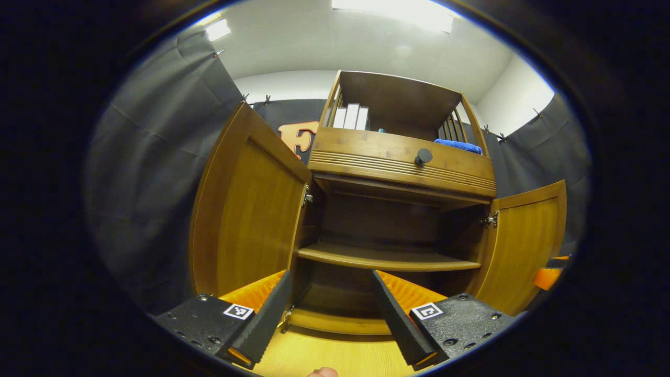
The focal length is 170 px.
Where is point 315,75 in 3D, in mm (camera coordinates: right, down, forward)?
(-208, -1591, 1551)

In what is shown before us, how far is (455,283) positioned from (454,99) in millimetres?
892

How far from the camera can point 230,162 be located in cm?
16.4

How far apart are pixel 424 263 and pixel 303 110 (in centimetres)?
112.7

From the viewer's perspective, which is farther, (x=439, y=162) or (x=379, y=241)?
(x=379, y=241)

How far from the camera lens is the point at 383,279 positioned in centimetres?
12.1

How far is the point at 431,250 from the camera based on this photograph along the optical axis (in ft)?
1.931

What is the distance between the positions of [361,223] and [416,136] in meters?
0.594

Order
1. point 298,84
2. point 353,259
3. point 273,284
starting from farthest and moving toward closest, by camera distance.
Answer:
point 298,84
point 353,259
point 273,284

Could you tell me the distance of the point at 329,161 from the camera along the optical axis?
16.05 inches

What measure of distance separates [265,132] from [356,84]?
2.186 ft

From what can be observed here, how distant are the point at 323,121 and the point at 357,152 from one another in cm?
19.1

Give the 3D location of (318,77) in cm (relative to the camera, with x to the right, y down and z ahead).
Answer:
(-17.2, -151.4, 153.3)

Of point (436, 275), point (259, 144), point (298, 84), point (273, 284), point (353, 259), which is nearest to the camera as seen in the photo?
point (273, 284)

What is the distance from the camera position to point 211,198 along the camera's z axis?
14.3 centimetres

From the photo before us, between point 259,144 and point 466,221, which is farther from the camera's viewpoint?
point 466,221

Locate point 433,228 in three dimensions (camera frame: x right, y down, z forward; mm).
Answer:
(433, 178, 614)

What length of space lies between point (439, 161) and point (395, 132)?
0.494 metres

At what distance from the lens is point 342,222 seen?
2.210 feet

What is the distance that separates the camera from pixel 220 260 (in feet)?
0.506

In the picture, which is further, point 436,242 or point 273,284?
point 436,242

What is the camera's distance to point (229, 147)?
157mm

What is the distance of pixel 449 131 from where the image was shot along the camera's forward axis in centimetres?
64.8
